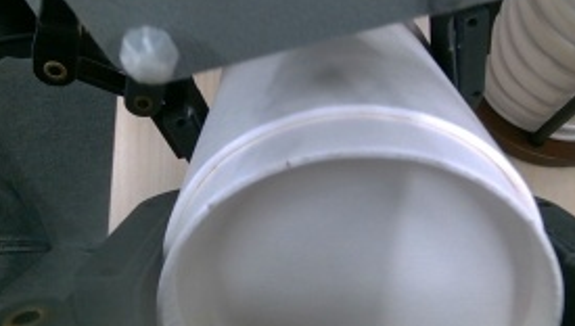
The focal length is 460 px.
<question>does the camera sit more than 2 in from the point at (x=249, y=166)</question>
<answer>Yep.</answer>
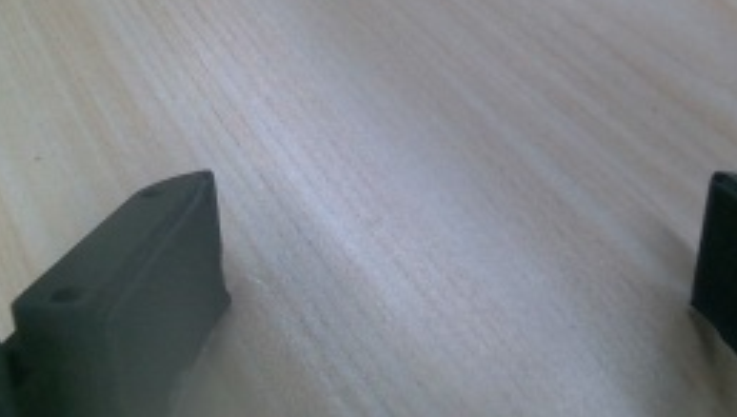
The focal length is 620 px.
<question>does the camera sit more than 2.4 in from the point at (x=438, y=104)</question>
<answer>Yep.</answer>
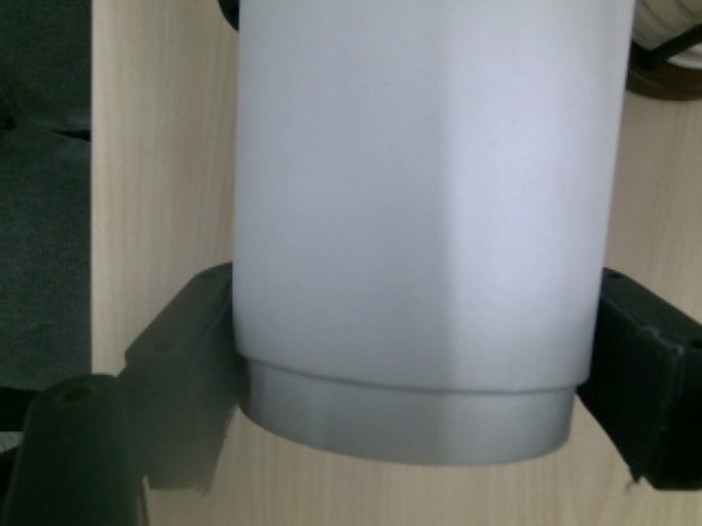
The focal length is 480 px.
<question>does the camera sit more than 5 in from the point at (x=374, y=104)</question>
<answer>Nope.</answer>
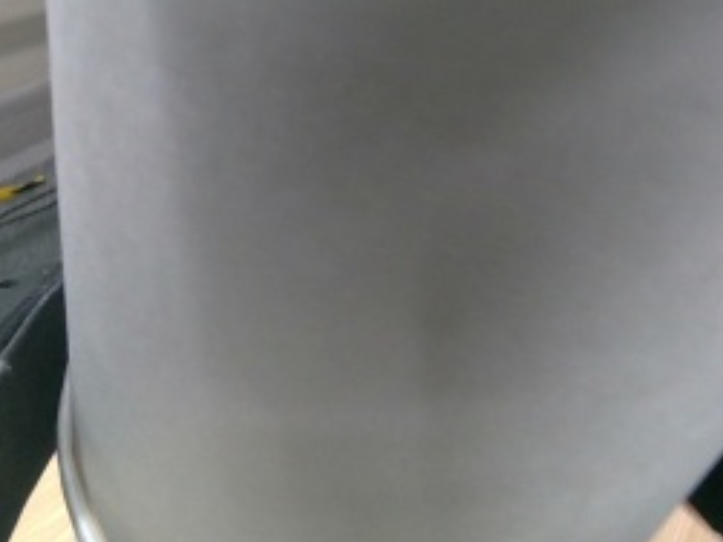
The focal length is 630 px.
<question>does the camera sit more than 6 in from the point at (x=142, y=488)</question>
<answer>Nope.</answer>
